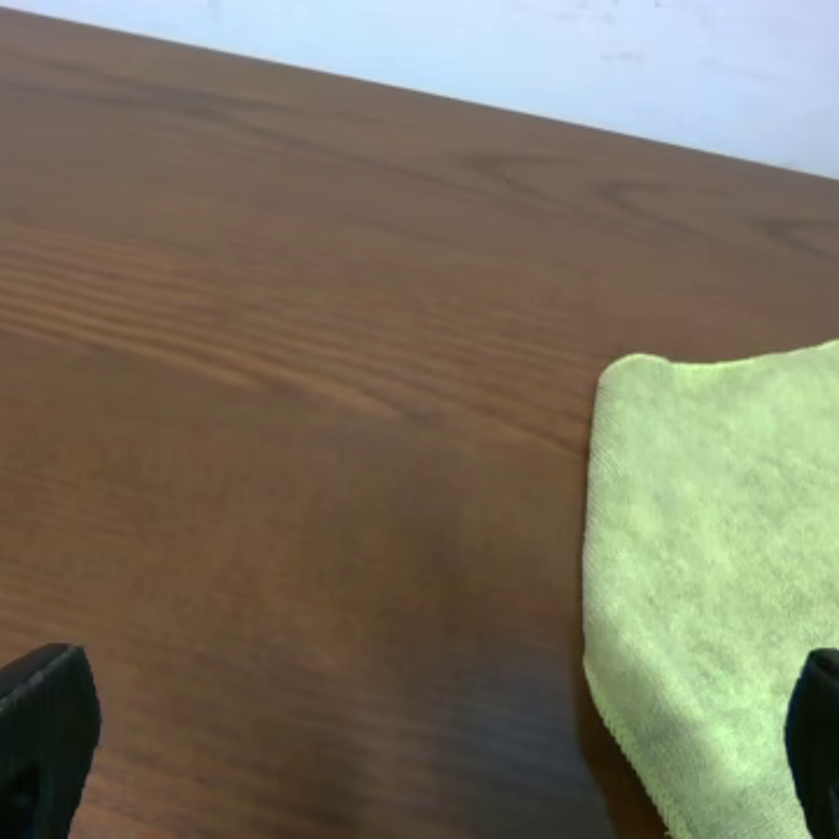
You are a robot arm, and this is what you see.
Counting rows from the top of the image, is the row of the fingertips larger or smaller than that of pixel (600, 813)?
smaller

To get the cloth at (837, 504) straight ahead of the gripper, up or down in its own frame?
down

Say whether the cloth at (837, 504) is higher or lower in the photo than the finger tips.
higher

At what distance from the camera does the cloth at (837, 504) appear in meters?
0.324 m

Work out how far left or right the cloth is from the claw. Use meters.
right by 0.173 m

